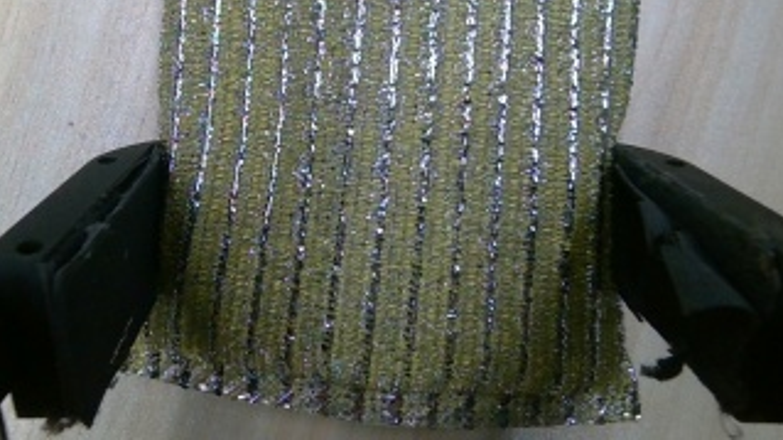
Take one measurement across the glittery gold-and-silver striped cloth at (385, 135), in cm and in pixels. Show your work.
True size ≈ 7.5 cm
Edge pixels: (165, 131), (611, 140)
Size in the image = √((611 − 165)² + (140 − 131)²) = 446 px
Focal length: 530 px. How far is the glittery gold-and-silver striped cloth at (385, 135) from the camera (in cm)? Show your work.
Distance = focal length × true size / size in the image = 530 × 7.5 / 446 = 8.9 cm
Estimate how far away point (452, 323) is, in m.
0.086
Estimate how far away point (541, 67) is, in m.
0.086
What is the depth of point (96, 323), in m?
0.068
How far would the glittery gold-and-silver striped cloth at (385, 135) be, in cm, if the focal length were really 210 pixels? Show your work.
Distance = focal length × true size / size in the image = 210 × 7.5 / 446 = 3.5 cm
